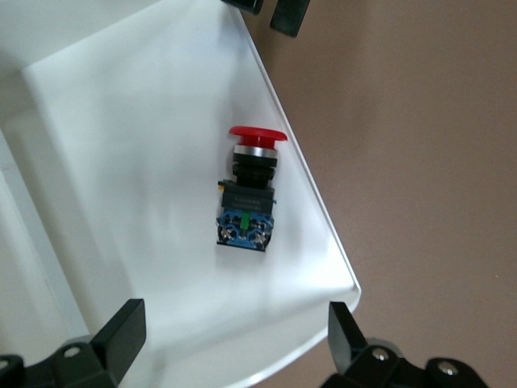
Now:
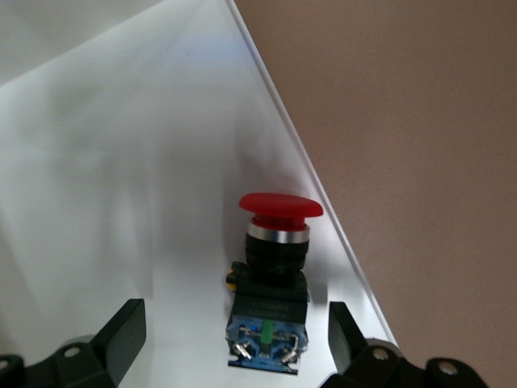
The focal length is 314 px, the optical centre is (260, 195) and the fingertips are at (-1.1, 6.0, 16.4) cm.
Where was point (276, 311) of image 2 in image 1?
[251, 204]
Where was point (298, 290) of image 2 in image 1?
[268, 192]
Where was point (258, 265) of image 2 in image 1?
[240, 172]
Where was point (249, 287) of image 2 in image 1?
[233, 187]
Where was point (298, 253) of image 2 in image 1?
[268, 165]
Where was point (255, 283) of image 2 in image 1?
[237, 185]
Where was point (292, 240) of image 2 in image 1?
[265, 155]
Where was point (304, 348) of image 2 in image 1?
[270, 233]
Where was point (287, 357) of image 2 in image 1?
[258, 239]
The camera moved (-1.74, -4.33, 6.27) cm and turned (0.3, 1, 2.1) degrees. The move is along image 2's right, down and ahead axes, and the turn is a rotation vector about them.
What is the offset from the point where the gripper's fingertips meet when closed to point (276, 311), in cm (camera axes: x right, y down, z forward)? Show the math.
Same point in image 1: (251, 204)
Lens distortion: small
With the camera's turn undone = (251, 204) rotated by (-0.3, -1, -2.1) degrees = (246, 206)
Shift in y = 206 - 311 = -105 px
Pixels from centre = 206 - 195 = 11 px
Depth = (focal length × move down - pixels from centre × move ahead) / shift = (314 × (-4.33) - 11 × 6.27) / (-105) = (-1359.62 - 68.97) / (-105) = -1428.59 / (-105) = 13.6 cm
Right of the camera = (x - centre x) × depth / focal length = (276 - 260) × 13.6 / 314 = 0.7 cm
Down from the camera = (y - centre y) × depth / focal length = (311 - 195) × 13.6 / 314 = 5.0 cm
Offset = (right, down, depth) - fingertips = (0.7, 5.0, 13.6) - (-1.1, 6.0, 16.4) = (1.8, -1.0, -2.8) cm
Between the fingers? maybe
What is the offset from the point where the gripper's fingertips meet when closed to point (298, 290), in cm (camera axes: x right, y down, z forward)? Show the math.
Same point in image 1: (268, 192)
Lens distortion: small
With the camera's turn undone = (268, 192) rotated by (-0.3, -1, -2.1) degrees = (262, 193)
Shift in y = 193 - 290 = -97 px
Pixels from centre = 193 - 195 = -2 px
Depth = (focal length × move down - pixels from centre × move ahead) / shift = (314 × (-4.33) - (-2) × 6.27) / (-97) = (-1359.62 - (-12.54)) / (-97) = -1347.08 / (-97) = 13.9 cm
Right of the camera = (x - centre x) × depth / focal length = (298 - 260) × 13.9 / 314 = 1.7 cm
Down from the camera = (y - centre y) × depth / focal length = (290 - 195) × 13.9 / 314 = 4.2 cm
Offset = (right, down, depth) - fingertips = (1.7, 4.2, 13.9) - (-1.1, 6.0, 16.4) = (2.8, -1.8, -2.5) cm
Between the fingers? no
